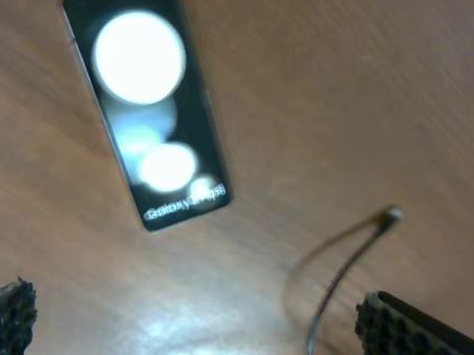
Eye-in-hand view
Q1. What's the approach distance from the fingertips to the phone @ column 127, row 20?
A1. 6.6 in ahead.

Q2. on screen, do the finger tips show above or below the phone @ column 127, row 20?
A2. The finger tips appear below the phone @ column 127, row 20 in the picture.

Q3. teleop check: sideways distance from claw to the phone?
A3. That's 1.8 in left.

